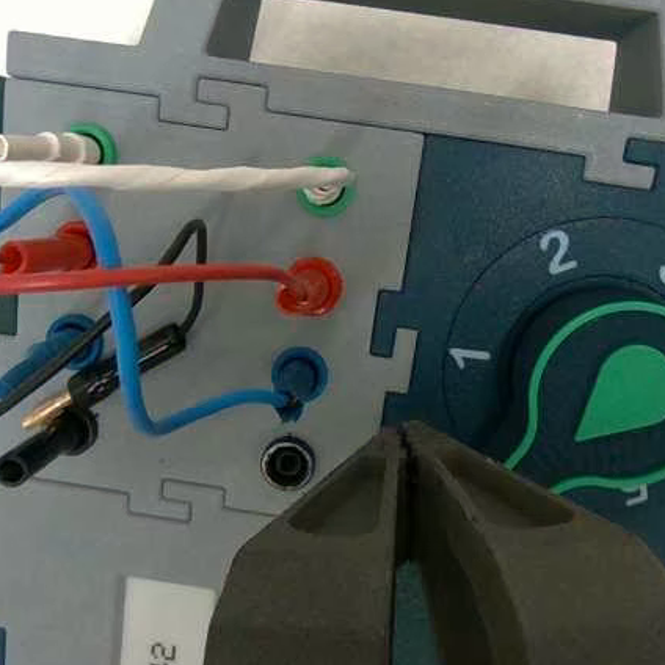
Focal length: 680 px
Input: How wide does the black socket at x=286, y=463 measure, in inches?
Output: 0.5 in
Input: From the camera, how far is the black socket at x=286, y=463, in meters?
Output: 0.172 m
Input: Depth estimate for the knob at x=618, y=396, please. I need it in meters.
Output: 0.144 m
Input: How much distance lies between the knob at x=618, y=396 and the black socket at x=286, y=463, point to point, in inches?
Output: 3.2 in
